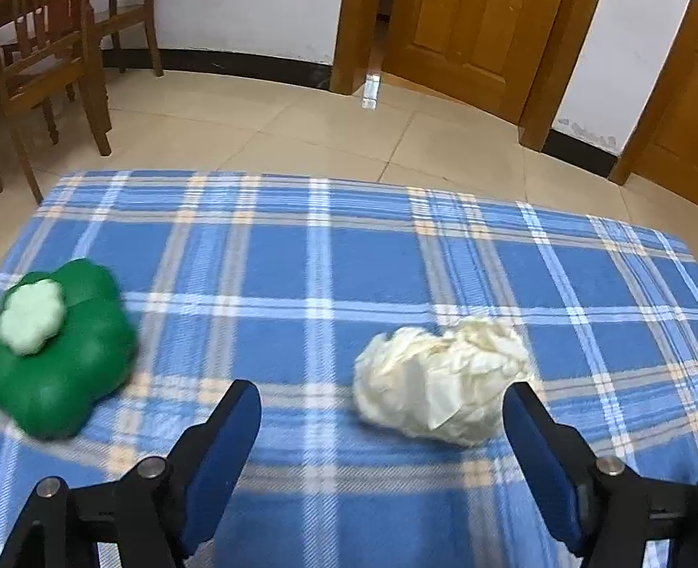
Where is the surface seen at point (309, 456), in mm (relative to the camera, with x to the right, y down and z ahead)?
(-17, 69, 150)

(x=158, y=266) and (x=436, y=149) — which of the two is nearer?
(x=158, y=266)

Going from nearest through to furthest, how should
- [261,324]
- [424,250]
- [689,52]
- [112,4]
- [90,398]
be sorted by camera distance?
[90,398] < [261,324] < [424,250] < [689,52] < [112,4]

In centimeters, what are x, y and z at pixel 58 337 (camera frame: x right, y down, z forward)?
(-12.9, 2.3, 14.1)

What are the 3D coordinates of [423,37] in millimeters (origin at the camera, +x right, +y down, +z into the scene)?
(335, -1192, 1642)

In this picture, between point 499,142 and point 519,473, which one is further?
point 499,142

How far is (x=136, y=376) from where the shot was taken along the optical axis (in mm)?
163

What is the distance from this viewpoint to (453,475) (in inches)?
5.81

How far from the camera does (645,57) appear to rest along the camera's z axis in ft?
3.402

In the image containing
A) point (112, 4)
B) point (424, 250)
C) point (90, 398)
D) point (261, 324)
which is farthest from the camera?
point (112, 4)

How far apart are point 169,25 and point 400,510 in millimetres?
2211

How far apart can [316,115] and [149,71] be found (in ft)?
3.690

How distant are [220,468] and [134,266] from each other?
0.529 feet

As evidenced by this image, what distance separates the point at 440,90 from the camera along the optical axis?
5.775 feet

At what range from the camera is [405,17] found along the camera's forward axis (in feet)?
5.288

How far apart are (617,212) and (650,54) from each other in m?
0.686

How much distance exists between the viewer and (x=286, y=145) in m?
1.329

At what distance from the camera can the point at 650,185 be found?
5.029 feet

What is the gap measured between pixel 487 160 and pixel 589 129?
513mm

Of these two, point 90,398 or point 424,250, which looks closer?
point 90,398

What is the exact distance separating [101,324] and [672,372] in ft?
1.032

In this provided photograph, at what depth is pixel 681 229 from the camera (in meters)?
1.319

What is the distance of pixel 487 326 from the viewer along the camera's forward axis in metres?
0.141
